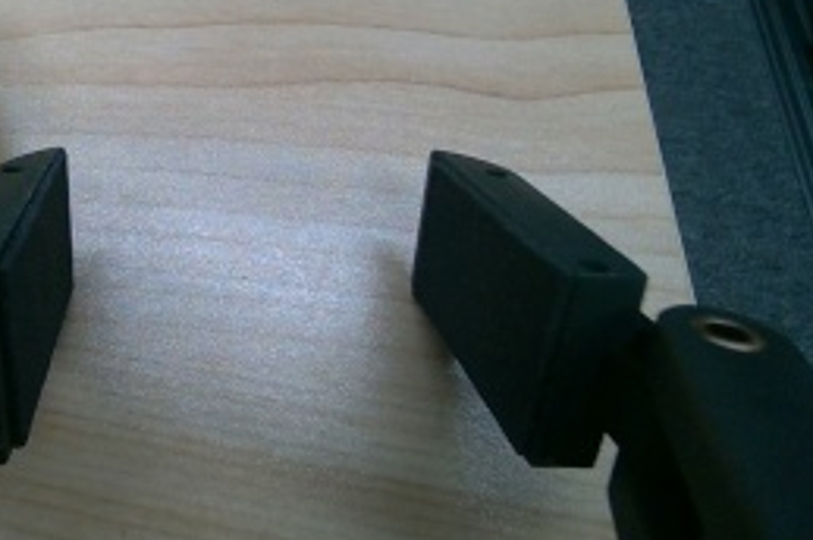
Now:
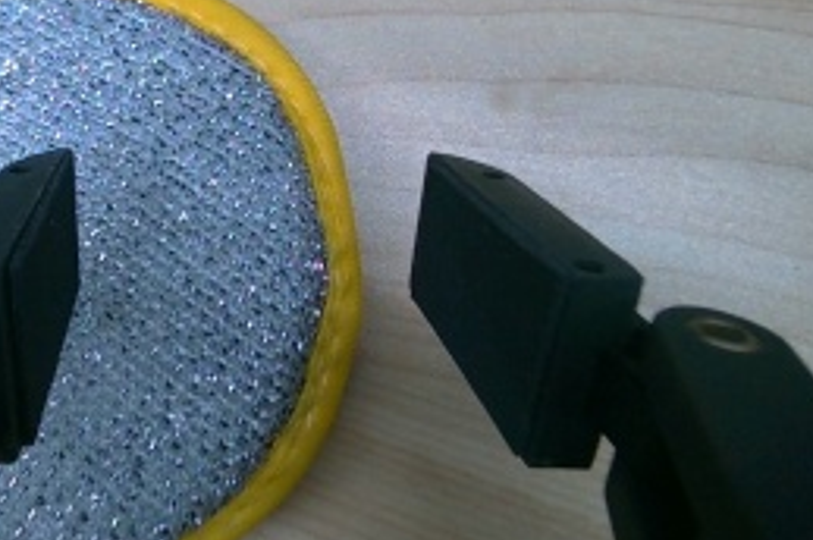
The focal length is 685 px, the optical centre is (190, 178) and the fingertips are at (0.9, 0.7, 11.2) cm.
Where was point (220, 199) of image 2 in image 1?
out of view
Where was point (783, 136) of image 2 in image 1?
[423, 61]
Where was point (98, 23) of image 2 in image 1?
out of view
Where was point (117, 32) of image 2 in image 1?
out of view
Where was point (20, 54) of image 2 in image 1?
out of view
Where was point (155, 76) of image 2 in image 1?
out of view
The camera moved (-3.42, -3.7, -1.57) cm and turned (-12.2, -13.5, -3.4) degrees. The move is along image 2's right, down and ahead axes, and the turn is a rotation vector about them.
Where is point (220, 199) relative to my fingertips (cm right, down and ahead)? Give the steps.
In image 1: out of view, so can't triangulate
Depth: about 11.2 cm
Right of the camera = (x - centre x) * depth / focal length = (220 - 190) * 11.2 / 685 = 0.5 cm
Down from the camera = (y - centre y) * depth / focal length = (199 - 178) * 11.2 / 685 = 0.3 cm
From the fingertips = (right, down, depth) - fingertips = (0.5, 0.3, 11.2) - (0.9, 0.7, 11.2) = (-0.4, -0.4, 0.0) cm
Is that point where the fingertips would close? yes
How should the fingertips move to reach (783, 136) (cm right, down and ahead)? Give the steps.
In image 1: (423, 61)
Lens distortion: small
Without the rotation = (423, 61) rotated by (12.2, 13.5, 3.4) degrees = (660, -101)
Disparity in y = -101 - 136 = -237 px
Pixels from centre = -101 - 178 = -279 px
Depth = (focal length * move down - pixels from centre * move ahead) / disparity = (685 * (-3.7) - (-279) * (-1.57)) / (-237) = (-2534.5 - 438.03) / (-237) = -2972.53 / (-237) = 12.5 cm
Right of the camera = (x - centre x) * depth / focal length = (783 - 190) * 12.5 / 685 = 10.8 cm
Down from the camera = (y - centre y) * depth / focal length = (136 - 178) * 12.5 / 685 = -0.8 cm
From the fingertips = (right, down, depth) - fingertips = (10.8, -0.8, 12.5) - (0.9, 0.7, 11.2) = (9.9, -1.5, 1.3) cm
Is that point where the fingertips would close? no
